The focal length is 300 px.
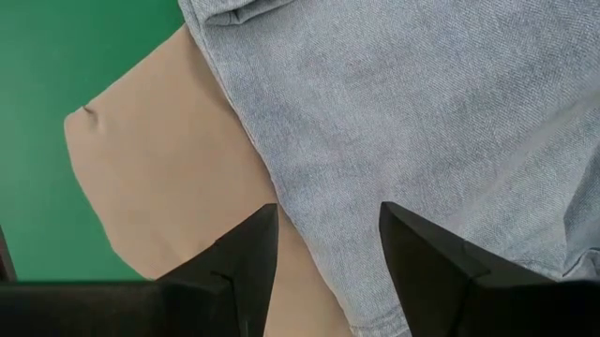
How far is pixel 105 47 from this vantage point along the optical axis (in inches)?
7.25

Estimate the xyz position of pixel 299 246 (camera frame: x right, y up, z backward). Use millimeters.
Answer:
(-1, -46, -180)

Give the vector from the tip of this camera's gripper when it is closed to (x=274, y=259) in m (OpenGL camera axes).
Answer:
(-0.019, -0.010, 0.015)

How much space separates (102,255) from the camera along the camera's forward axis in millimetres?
209

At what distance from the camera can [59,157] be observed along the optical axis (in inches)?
7.67

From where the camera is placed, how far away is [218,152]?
173mm

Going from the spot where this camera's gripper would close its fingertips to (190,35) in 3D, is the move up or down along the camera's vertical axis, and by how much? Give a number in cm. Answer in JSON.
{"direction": "up", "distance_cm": 9.1}

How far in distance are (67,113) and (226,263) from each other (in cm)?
19.1

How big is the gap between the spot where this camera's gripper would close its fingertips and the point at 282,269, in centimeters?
8.6

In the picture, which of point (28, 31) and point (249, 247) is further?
point (28, 31)

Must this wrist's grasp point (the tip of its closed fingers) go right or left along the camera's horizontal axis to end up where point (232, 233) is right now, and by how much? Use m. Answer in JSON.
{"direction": "left", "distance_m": 0.028}

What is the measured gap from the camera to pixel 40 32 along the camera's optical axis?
181 millimetres

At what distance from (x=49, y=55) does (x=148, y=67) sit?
2.82 inches

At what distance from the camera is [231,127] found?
0.561ft

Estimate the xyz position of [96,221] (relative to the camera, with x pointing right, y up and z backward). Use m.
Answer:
(-0.139, -0.035, -0.204)

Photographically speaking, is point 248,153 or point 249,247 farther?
point 248,153

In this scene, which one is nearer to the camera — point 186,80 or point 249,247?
point 249,247

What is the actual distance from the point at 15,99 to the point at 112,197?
89mm

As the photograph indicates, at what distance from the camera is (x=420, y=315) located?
7.8 cm

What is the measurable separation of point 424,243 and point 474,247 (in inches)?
0.43

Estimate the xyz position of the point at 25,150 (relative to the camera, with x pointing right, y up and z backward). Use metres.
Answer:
(-0.176, 0.012, -0.193)

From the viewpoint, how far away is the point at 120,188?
178 millimetres

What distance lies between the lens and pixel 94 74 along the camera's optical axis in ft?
0.612

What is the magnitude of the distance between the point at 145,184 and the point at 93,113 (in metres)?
0.050

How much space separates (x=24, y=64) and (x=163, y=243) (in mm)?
138
